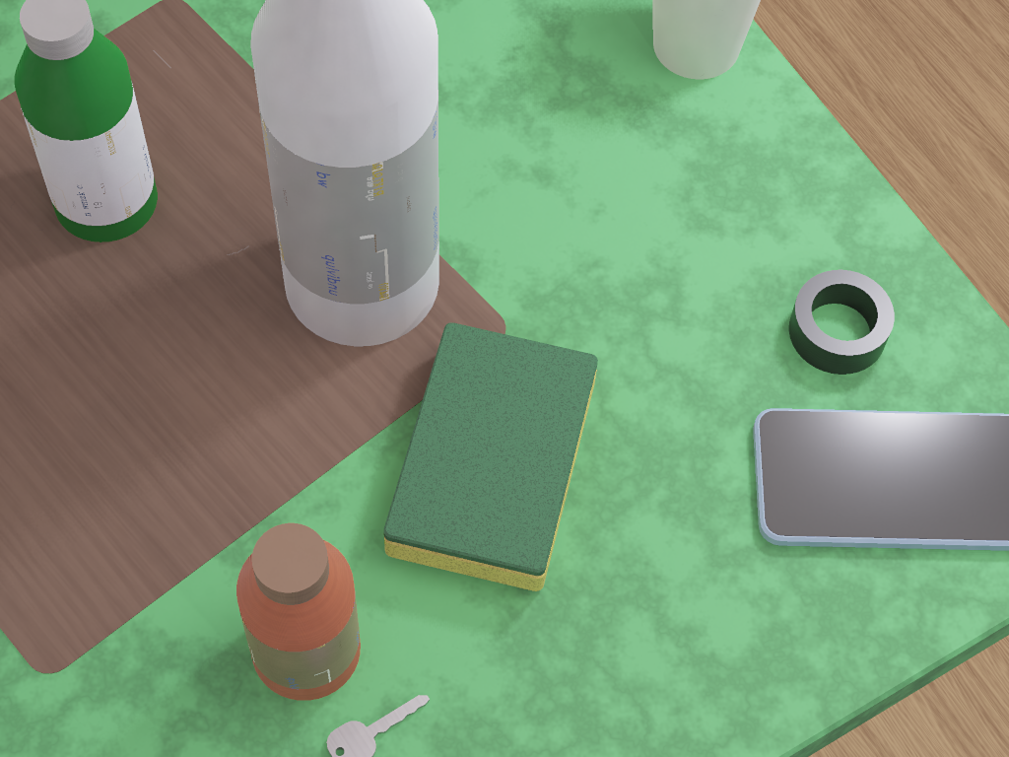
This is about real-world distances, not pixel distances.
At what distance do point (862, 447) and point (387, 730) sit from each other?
0.845 feet

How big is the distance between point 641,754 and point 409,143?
28.1 centimetres

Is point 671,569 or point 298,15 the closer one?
point 298,15

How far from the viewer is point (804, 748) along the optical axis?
2.725ft

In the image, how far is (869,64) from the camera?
2.025 m

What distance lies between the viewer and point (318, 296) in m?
0.882

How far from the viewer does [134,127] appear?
0.888 metres

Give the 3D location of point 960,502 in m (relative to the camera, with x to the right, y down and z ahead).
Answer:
(0.211, 0.057, 0.876)

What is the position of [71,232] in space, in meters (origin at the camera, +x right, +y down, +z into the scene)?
(-0.215, -0.073, 0.940)

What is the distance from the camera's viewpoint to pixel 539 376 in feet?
2.894

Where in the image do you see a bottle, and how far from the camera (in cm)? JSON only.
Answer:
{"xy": [84, 122], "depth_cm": 85.5}

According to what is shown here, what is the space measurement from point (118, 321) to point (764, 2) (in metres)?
1.293

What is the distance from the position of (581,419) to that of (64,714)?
264 millimetres

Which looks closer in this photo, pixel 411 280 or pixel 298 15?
pixel 298 15

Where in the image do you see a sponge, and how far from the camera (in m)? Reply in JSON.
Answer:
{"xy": [491, 456], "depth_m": 0.861}

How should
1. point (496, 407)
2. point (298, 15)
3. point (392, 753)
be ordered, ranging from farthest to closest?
point (496, 407), point (392, 753), point (298, 15)

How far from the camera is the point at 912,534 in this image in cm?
86.7

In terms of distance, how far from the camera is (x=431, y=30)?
766 mm

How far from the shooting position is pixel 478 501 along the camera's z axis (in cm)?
85.1
